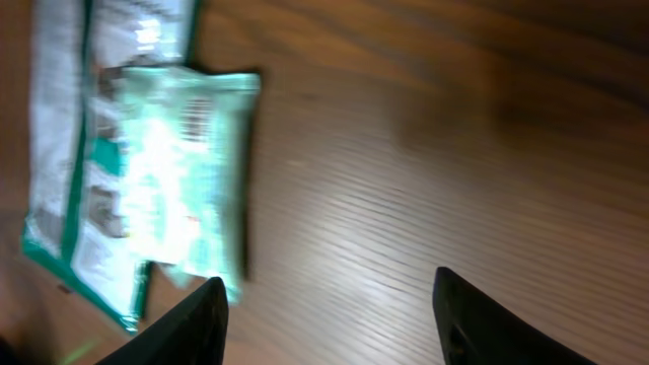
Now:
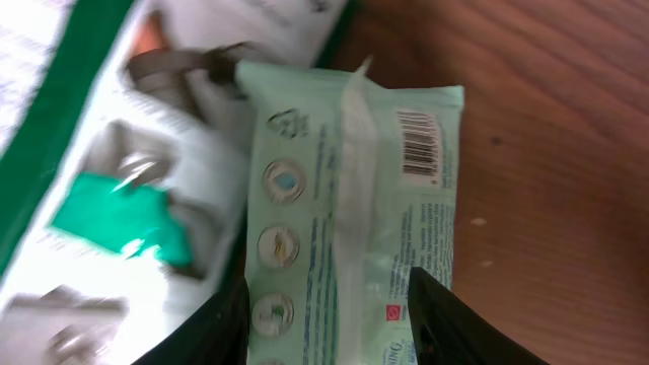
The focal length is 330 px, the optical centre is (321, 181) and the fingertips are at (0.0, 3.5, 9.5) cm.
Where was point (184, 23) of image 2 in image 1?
[110, 52]
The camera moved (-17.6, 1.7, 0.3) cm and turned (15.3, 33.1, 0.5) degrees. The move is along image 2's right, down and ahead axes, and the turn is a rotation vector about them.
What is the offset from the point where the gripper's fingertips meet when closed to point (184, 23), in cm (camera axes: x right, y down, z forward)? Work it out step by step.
In image 1: (110, 52)
Lens distortion: small
Corrected for the turn = (110, 52) rotated by (-15.3, -33.1, -0.5) degrees = (-337, 81)
Parallax in x = -337 − 184 = -521 px
Pixels from centre = -337 − 321 = -658 px
Depth = (focal length × move right − pixels from centre × move ahead) / parallax = (330 × (-17.6) − (-658) × 0.3) / (-521) = (-5808 − (-197.4)) / (-521) = -5610.6 / (-521) = 10.8 cm
Right of the camera = (x − centre x) × depth / focal length = (184 − 321) × 10.8 / 330 = -4.5 cm
Down from the camera = (y − centre y) × depth / focal length = (23 − 181) × 10.8 / 330 = -5.2 cm
From the fingertips = (right, down, depth) − fingertips = (-4.5, -5.2, 10.8) − (0.0, 3.5, 9.5) = (-4.5, -8.7, 1.3) cm
Would closing now pinch that exact spot? no
